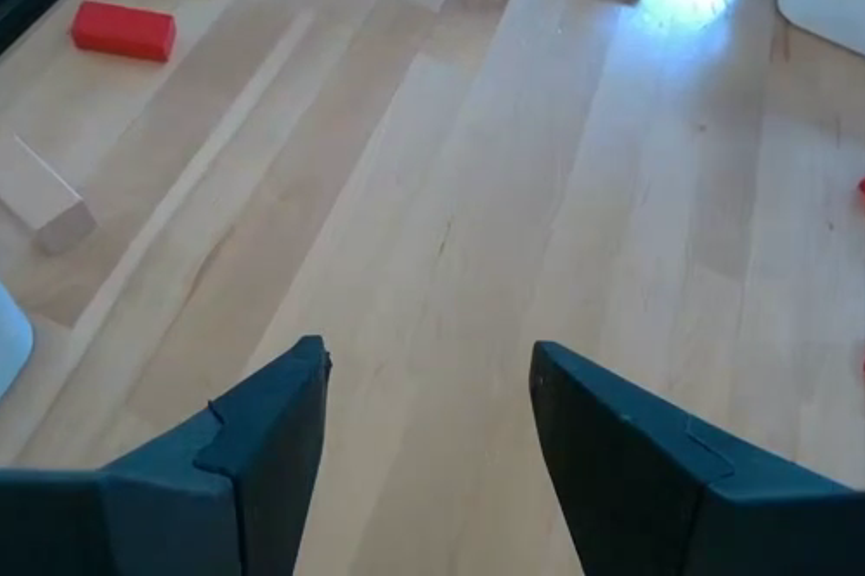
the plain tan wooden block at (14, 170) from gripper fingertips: 296 mm
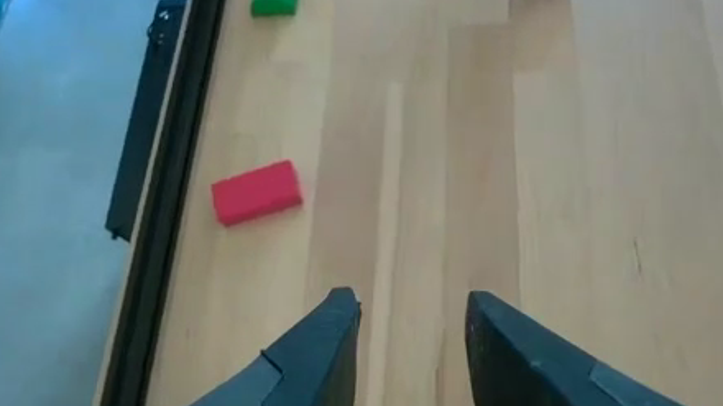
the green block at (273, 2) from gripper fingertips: 397 mm
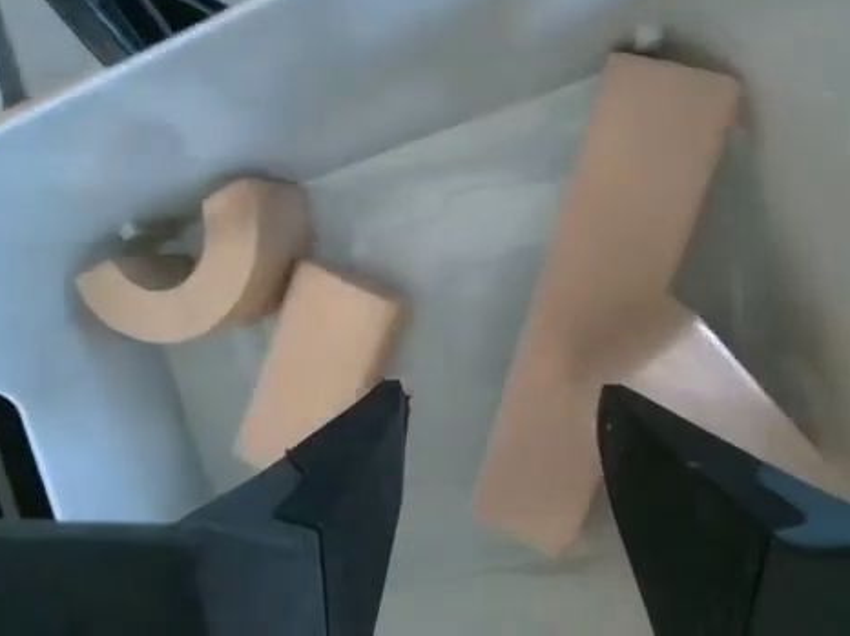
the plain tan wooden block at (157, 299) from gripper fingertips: 104 mm
